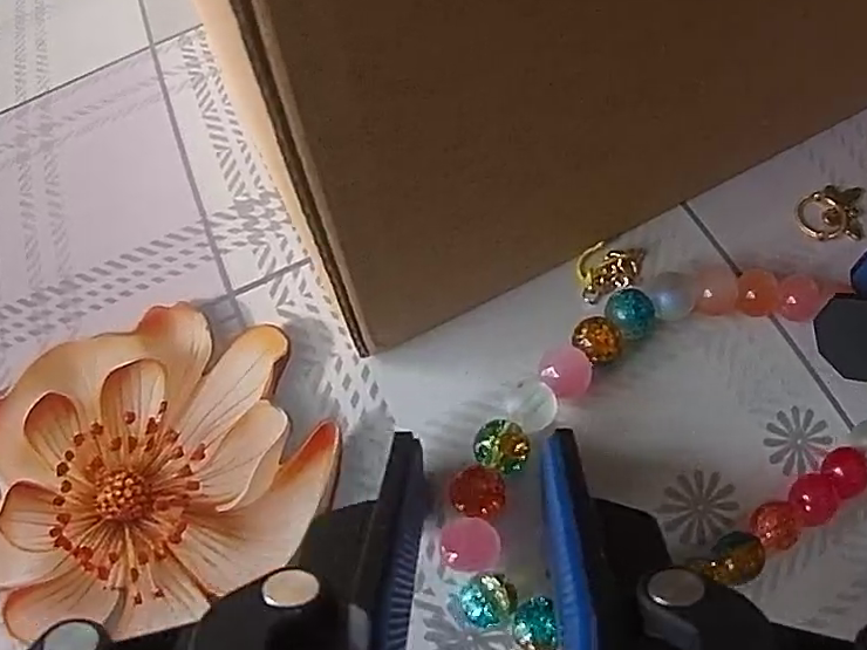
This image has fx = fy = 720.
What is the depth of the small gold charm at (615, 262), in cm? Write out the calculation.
True size ~ 1.5 cm
Edges: (578, 283), (640, 249)
Size in the image = sqrt((640 - 578)**2 + (283 - 249)**2) = 71 px
Depth = focal length * true size / size in the image = 720 * 1.5 / 71 = 15.2 cm
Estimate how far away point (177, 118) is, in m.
0.175
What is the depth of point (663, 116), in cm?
12.1
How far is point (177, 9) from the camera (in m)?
0.200
